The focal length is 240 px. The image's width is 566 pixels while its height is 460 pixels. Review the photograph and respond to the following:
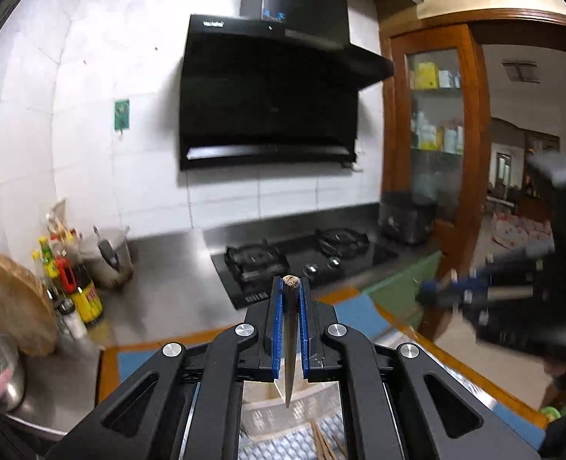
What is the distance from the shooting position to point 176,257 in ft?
3.214

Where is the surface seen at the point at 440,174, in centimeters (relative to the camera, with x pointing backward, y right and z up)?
(-110.3, 90.0, 31.4)

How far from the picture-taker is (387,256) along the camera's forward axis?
3.233ft

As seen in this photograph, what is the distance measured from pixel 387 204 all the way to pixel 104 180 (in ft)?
4.396

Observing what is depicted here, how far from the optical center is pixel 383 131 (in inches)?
52.27

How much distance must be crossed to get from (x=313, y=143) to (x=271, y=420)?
1087 mm

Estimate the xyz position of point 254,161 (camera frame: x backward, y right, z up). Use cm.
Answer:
(-98.5, -12.4, 29.3)

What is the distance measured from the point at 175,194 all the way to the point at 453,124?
1.461 metres

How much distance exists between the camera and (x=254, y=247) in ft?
3.172

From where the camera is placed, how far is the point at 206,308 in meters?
0.665

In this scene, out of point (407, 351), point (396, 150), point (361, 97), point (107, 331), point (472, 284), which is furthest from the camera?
point (396, 150)

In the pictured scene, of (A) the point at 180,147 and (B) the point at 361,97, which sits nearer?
(A) the point at 180,147

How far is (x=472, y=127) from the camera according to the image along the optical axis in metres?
0.822

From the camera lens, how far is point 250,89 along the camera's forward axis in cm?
84.4

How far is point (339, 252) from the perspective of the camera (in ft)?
3.304

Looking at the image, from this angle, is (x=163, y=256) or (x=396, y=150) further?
(x=396, y=150)

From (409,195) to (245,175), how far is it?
2.871 feet

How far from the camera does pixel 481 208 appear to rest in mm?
981

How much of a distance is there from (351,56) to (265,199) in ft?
2.490

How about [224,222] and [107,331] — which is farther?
[224,222]

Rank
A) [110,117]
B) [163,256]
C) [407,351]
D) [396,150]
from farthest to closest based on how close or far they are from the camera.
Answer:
[396,150]
[163,256]
[110,117]
[407,351]

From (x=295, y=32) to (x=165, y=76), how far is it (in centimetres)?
55.2

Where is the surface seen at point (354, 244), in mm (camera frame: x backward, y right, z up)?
(-1047, 328, -66)
